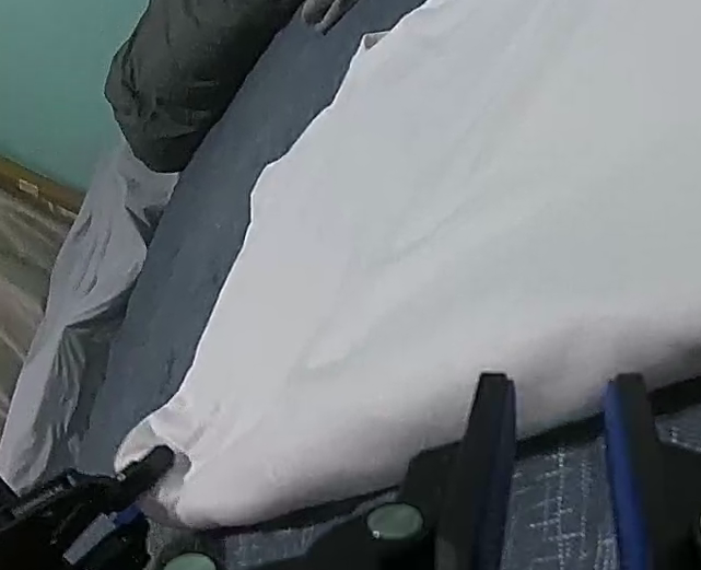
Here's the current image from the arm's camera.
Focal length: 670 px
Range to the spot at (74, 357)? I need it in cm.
114.9cm

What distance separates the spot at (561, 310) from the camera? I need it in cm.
14.4cm

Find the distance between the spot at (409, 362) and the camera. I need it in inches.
7.5in

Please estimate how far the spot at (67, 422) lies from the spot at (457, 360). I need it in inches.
43.2in

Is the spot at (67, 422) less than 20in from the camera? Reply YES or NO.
NO

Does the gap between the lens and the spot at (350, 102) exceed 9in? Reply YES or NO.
YES

